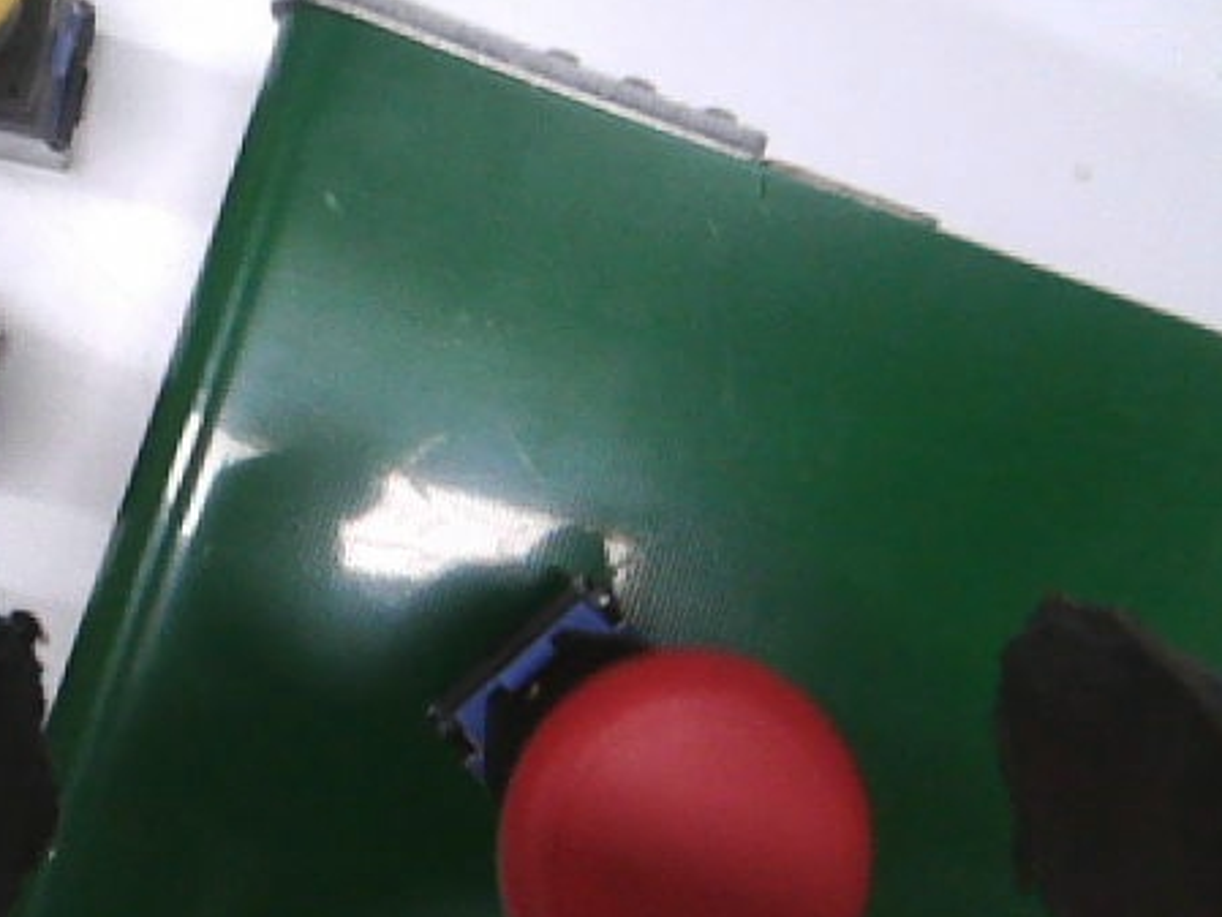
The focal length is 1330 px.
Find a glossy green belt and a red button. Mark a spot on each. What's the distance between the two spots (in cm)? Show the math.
Glossy green belt: pixel (806, 488), depth ≈ 21.4 cm
Red button: pixel (687, 844), depth ≈ 14.2 cm
Gap in the image plane ≈ 4.3 cm
Depth gap = 21.4 - 14.2 = 7.2 cm
Distance = √(gap in the image plane² + depth gap²) = √(4.3² + 7.2²) = 8.4 cm
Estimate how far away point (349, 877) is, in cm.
19.8
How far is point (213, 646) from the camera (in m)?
0.20
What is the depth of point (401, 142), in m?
0.21
